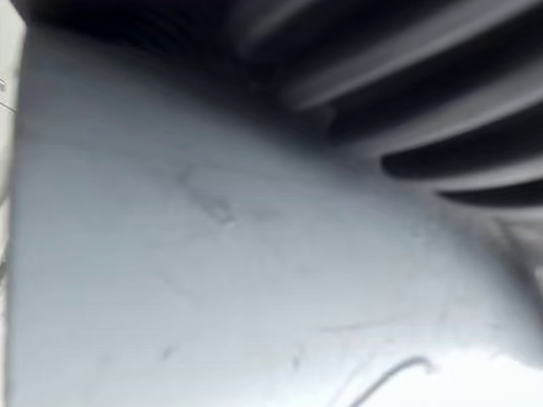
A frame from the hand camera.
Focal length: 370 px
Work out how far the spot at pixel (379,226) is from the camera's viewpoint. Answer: About 71 mm.
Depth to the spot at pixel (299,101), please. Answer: 68 mm.
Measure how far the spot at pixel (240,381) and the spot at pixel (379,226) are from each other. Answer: Best guess: 38 mm.
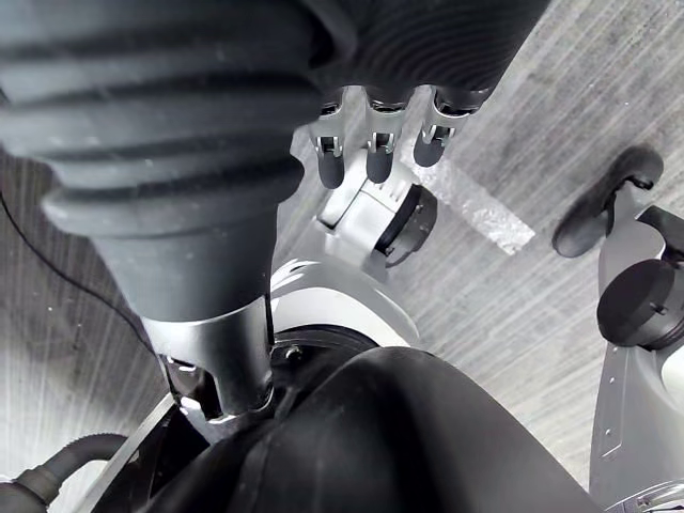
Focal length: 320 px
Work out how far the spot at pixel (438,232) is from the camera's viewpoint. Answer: About 620 mm.
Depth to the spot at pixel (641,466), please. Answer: 245 mm.
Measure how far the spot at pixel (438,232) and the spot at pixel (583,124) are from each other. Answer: Best guess: 266 mm.
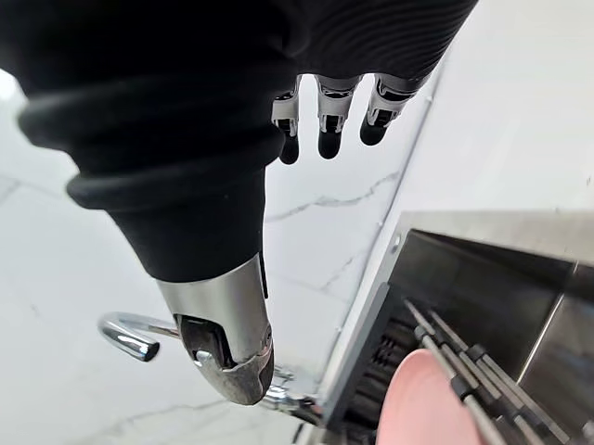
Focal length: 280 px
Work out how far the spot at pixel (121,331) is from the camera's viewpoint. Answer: About 290 mm.
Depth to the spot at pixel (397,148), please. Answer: 506 mm.
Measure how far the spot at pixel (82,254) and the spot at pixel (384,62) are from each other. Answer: Best guess: 624 mm.
